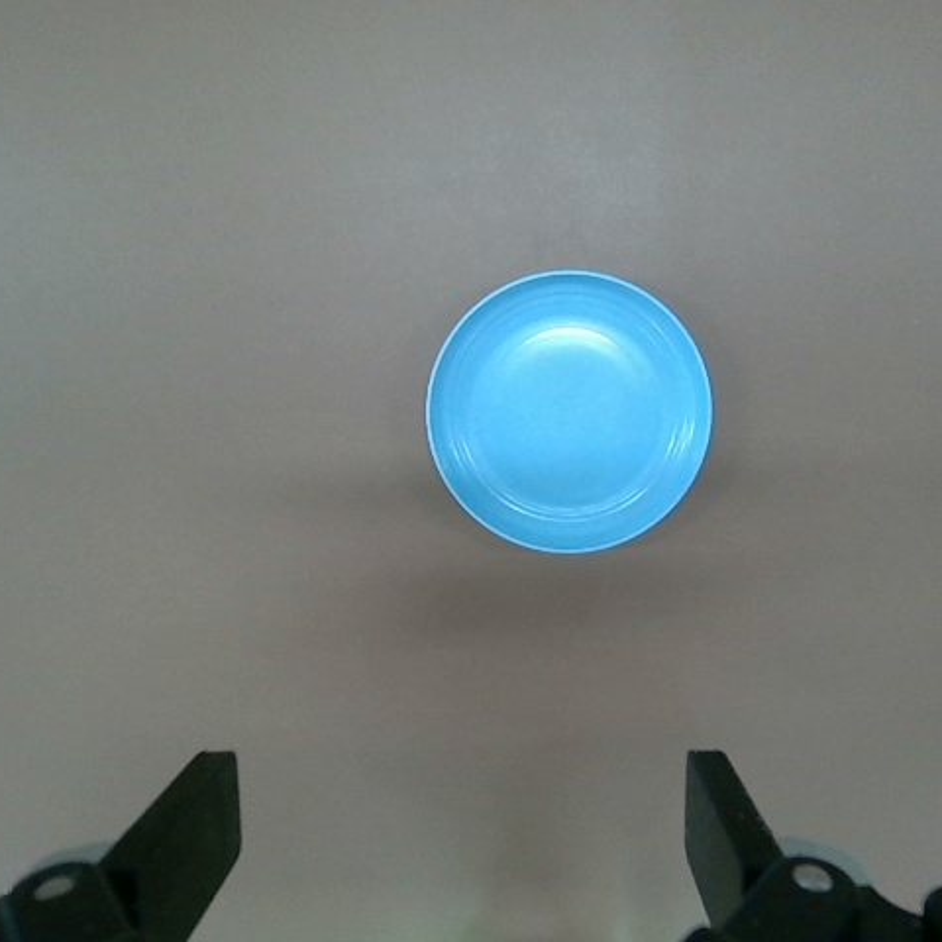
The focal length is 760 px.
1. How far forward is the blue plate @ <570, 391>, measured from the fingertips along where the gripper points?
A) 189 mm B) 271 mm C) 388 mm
C
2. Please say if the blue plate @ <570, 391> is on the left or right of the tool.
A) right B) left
A
